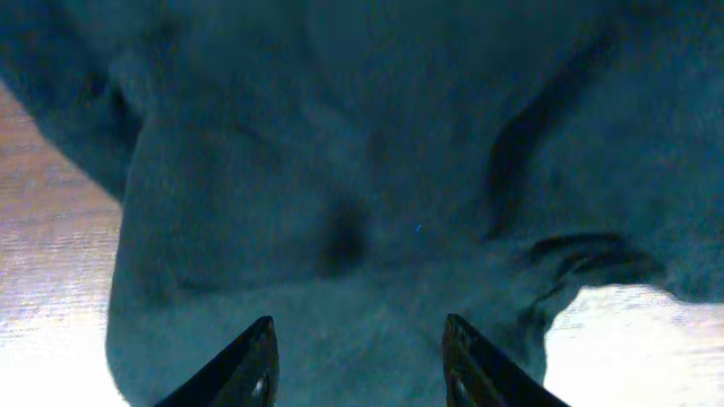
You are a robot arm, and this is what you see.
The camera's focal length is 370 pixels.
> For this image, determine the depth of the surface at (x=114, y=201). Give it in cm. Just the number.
11.2
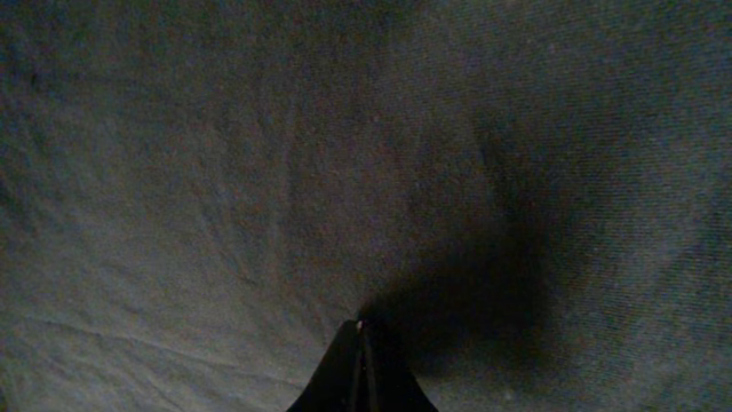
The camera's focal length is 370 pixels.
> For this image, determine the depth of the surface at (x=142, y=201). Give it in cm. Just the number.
12.1
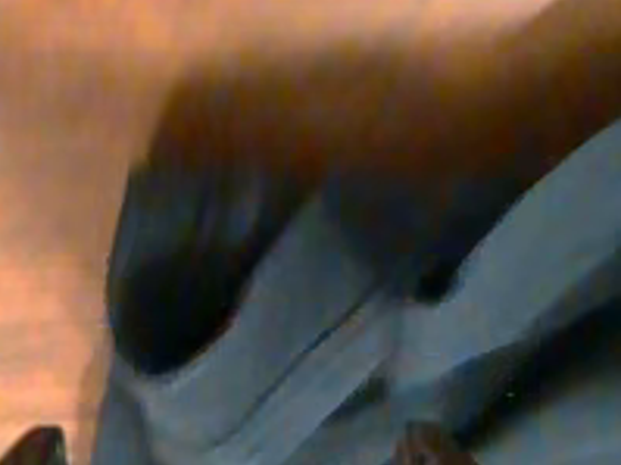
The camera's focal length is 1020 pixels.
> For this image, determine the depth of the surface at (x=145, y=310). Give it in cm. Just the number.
18.0
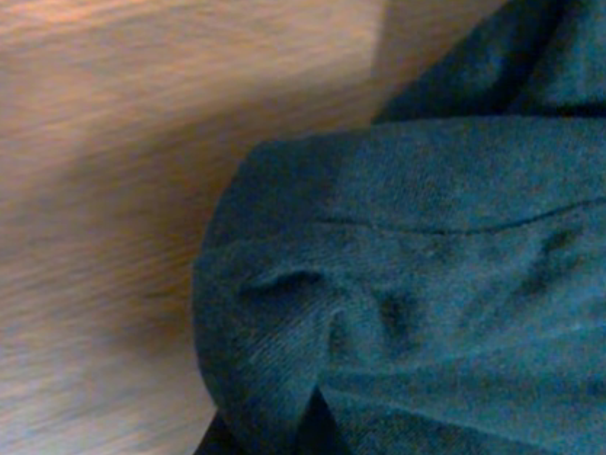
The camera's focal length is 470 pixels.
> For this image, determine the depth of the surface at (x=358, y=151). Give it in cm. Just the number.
10.3
